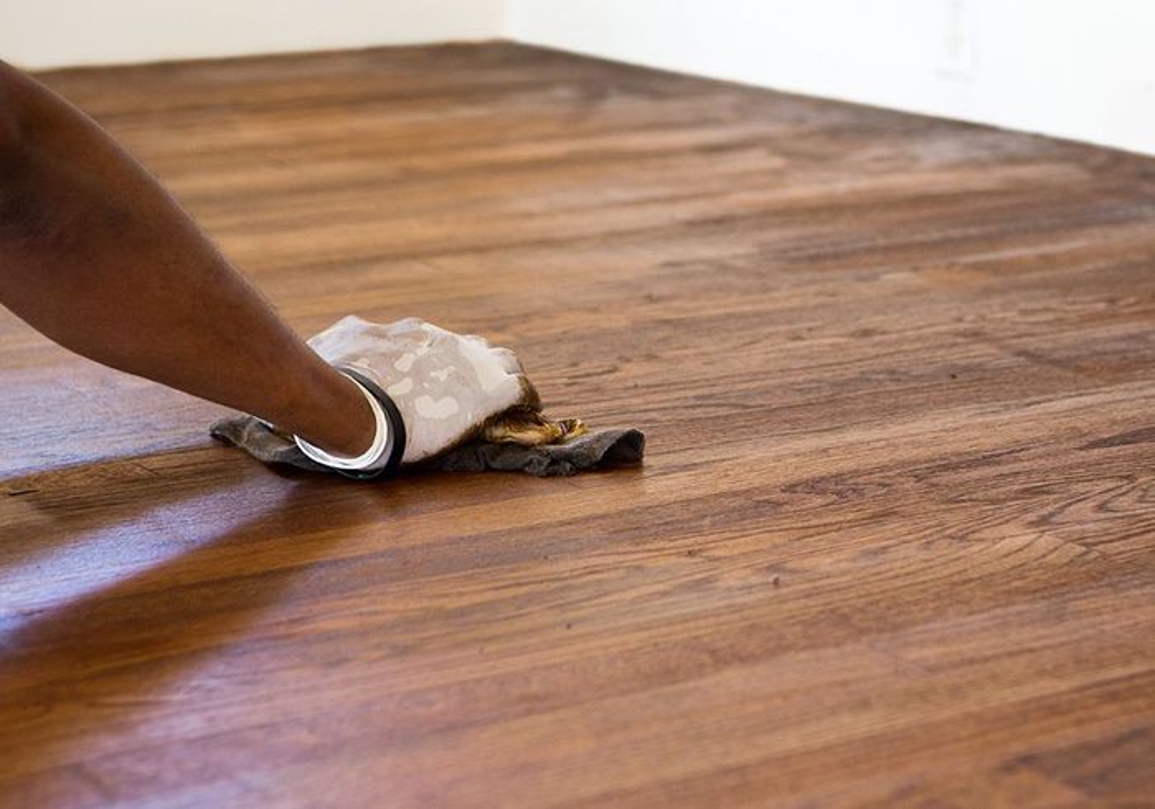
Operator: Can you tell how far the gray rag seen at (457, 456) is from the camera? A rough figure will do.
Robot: Around 164 centimetres.
